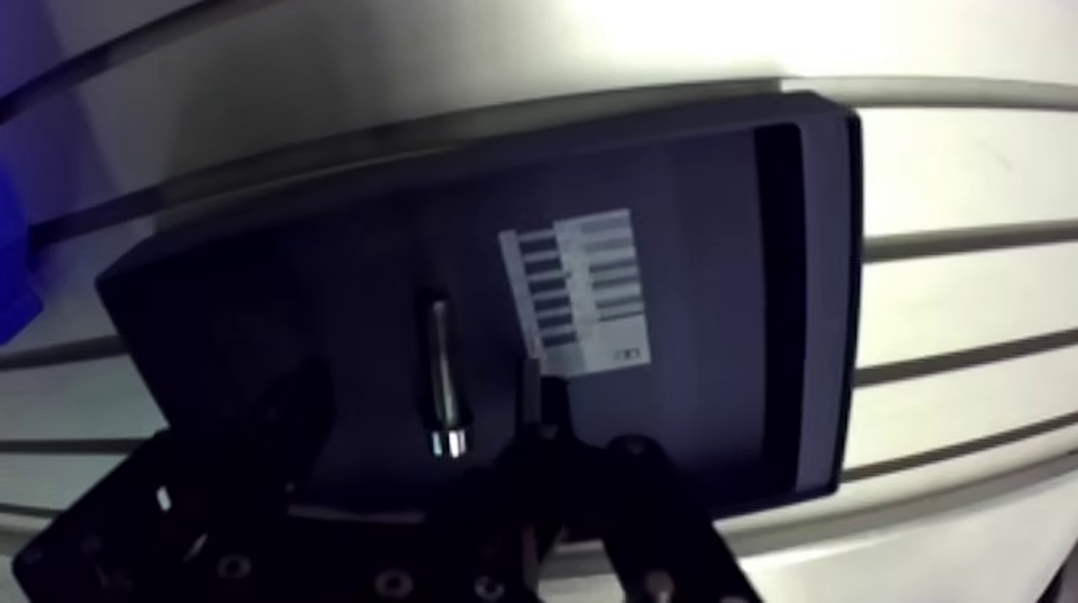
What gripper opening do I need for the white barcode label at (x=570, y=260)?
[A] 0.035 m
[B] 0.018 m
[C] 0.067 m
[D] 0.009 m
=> [A] 0.035 m
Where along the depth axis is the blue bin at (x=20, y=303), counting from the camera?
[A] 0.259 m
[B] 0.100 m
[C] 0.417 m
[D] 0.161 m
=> [D] 0.161 m
